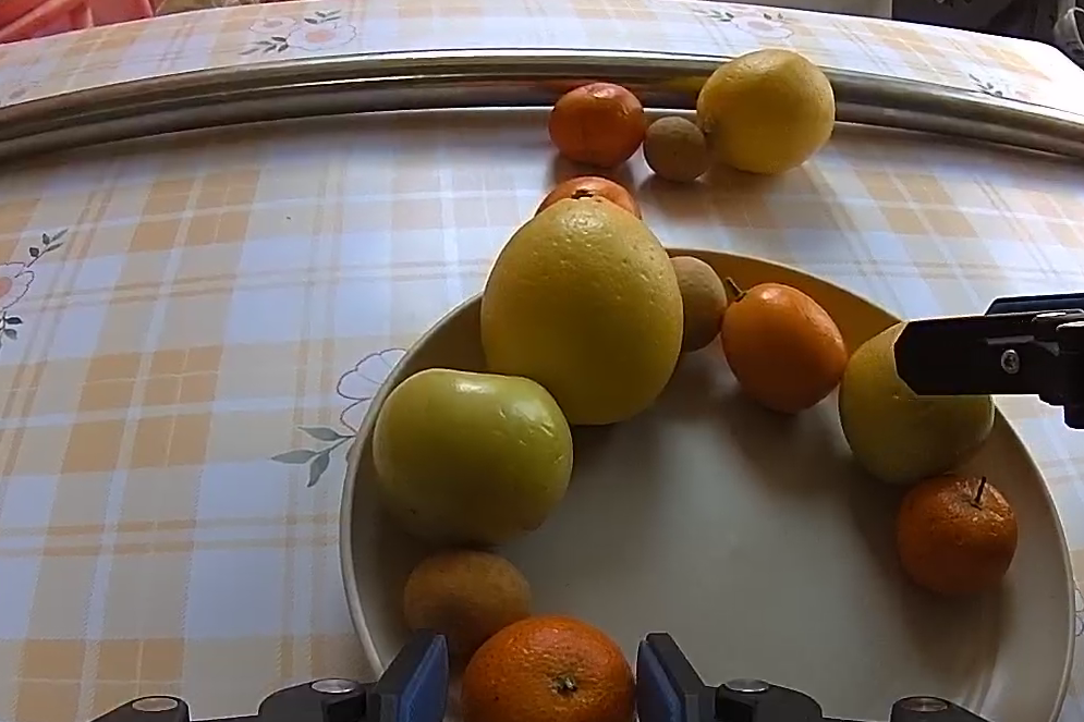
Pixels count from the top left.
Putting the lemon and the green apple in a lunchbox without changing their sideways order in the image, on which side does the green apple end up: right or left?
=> left
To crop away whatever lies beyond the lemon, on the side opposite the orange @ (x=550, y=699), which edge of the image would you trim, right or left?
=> right
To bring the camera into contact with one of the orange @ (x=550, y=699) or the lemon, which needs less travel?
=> the orange
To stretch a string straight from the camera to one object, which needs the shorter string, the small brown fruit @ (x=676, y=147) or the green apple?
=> the green apple
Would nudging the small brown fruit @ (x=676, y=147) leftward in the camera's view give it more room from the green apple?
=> no
